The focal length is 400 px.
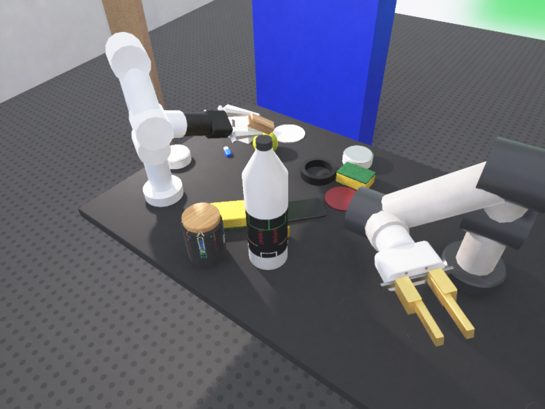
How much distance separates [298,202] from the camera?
40.71 inches

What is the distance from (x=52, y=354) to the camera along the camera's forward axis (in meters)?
1.71

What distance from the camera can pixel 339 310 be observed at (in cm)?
80.4

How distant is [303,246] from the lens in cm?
93.3

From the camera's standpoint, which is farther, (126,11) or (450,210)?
(126,11)

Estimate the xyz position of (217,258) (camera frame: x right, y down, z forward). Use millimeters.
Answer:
(-121, 118, 878)

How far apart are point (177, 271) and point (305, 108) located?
199.9 centimetres

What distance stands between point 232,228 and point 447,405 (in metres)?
0.57

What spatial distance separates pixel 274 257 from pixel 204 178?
381 millimetres

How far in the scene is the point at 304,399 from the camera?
1.55 m

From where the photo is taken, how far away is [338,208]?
1.02m

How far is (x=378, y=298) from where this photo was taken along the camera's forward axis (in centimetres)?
82.2

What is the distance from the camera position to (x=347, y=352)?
73.8 cm

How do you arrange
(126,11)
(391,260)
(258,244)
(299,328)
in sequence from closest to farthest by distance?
(391,260) < (299,328) < (258,244) < (126,11)

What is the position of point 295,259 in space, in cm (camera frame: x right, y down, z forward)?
(5.2, 12.4, 90.4)

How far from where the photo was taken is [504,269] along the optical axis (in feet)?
2.72

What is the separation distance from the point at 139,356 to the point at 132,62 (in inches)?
52.22

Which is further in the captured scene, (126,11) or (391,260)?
(126,11)

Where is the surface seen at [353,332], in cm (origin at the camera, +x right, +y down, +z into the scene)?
(15.6, 24.6, 76.6)

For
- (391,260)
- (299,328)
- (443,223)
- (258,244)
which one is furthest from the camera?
(443,223)

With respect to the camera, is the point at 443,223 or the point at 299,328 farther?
the point at 443,223

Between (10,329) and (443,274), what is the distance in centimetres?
192.1

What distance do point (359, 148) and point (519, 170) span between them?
0.57 m
